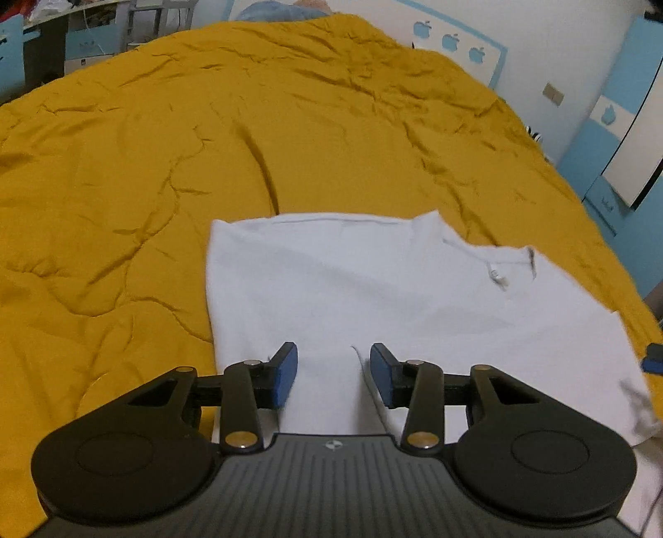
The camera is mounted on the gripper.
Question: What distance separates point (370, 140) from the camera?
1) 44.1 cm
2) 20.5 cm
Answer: 1

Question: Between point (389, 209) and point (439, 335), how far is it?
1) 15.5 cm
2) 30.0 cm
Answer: 1

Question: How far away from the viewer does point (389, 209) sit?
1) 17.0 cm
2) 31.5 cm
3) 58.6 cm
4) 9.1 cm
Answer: 2

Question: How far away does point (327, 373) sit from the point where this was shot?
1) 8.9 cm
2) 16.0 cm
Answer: 2

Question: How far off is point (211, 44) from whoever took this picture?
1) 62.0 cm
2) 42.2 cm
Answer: 1

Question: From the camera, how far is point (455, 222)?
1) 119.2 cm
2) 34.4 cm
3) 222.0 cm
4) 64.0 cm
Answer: 2

